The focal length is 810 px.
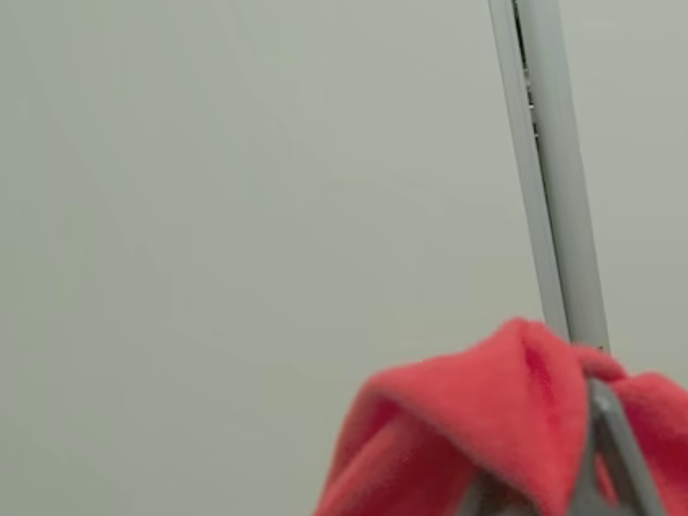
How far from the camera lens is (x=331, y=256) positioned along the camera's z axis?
26.72 inches

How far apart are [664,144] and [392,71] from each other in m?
0.317

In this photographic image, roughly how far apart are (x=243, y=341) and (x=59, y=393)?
0.414 ft

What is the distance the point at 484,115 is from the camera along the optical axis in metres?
0.736

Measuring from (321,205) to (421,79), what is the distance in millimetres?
144

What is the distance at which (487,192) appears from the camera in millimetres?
737

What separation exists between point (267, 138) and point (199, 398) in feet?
0.669

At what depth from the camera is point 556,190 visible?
772 mm

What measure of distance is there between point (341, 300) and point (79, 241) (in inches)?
7.48

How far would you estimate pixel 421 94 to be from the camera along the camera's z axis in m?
0.713

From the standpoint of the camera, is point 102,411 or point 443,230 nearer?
point 102,411

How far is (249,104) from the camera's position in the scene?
0.658 m

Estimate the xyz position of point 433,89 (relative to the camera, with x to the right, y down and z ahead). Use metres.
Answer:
(0.078, -0.146, 0.717)

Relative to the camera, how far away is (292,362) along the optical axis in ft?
2.183

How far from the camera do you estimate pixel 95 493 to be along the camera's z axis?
1.998 feet

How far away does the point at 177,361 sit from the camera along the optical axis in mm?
632

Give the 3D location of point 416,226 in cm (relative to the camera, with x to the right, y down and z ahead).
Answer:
(6.3, -2.7, 71.0)

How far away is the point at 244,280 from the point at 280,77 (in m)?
0.159

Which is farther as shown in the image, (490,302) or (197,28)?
(490,302)

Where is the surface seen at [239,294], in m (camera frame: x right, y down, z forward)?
(-0.075, 0.029, 0.651)
